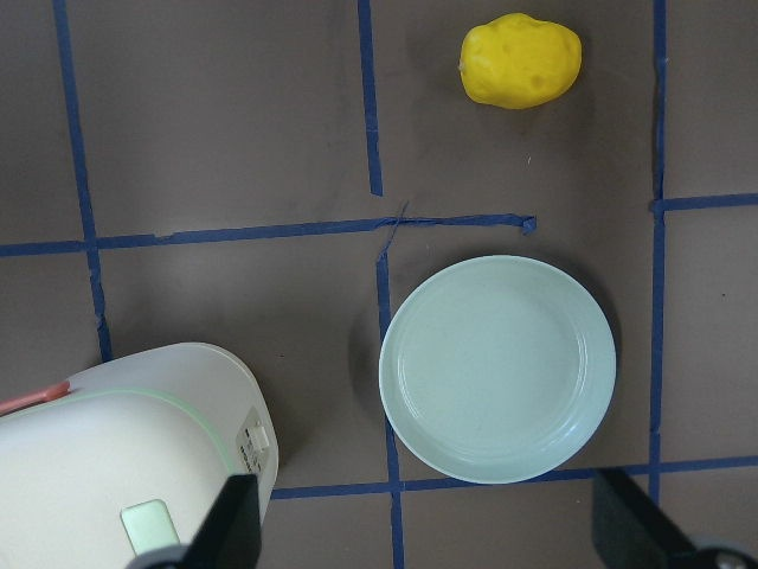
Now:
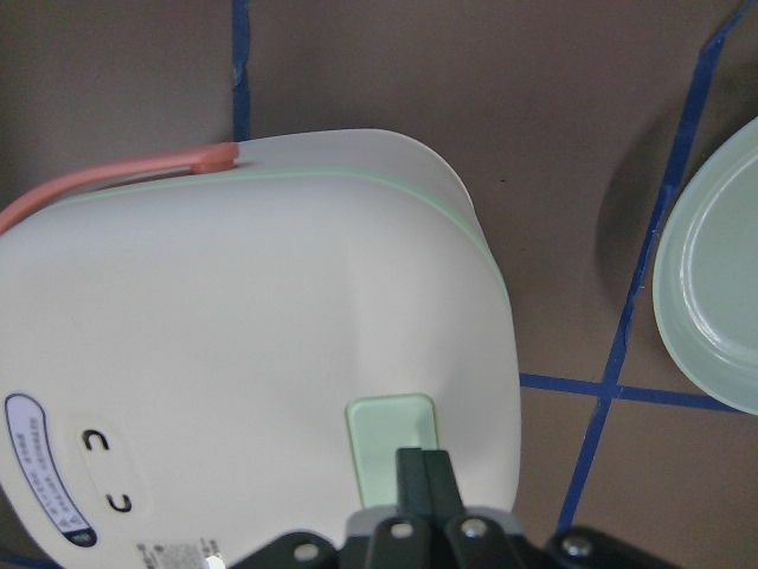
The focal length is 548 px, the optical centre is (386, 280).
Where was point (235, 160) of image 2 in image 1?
[68, 389]
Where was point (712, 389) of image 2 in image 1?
[450, 471]
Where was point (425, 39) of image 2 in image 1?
[212, 282]
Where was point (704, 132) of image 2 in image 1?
[394, 306]
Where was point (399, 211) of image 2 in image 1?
[138, 408]
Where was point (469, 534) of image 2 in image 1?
on the gripper
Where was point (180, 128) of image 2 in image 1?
[66, 359]
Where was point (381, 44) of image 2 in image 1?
[186, 288]
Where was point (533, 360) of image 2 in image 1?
[337, 474]
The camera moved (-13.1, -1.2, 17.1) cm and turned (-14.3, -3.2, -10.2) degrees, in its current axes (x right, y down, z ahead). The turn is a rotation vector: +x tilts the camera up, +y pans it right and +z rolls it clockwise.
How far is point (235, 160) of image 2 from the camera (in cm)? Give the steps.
Match in image 1: (68, 389)
Lens distortion: small
Without the rotation = (68, 389) rotated by (14.3, 3.2, 10.2) degrees = (108, 197)
Shift in x = 108 - 235 = -127 px
Pixels from centre = 108 - 386 = -278 px
Depth = (focal length * move right - pixels from centre * move ahead) / shift = (548 * (-13.1) - (-278) * 17.1) / (-127) = (-7178.8 - (-4753.8)) / (-127) = -2425 / (-127) = 19.1 cm
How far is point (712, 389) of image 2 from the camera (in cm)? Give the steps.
Match in image 1: (450, 471)
Lens distortion: small
Without the rotation = (450, 471) rotated by (14.3, 3.2, 10.2) degrees = (455, 339)
Shift in x = 455 - 712 = -257 px
Pixels from centre = 455 - 386 = 69 px
Depth = (focal length * move right - pixels from centre * move ahead) / shift = (548 * (-13.1) - 69 * 17.1) / (-257) = (-7178.8 - 1179.9) / (-257) = -8358.7 / (-257) = 32.5 cm
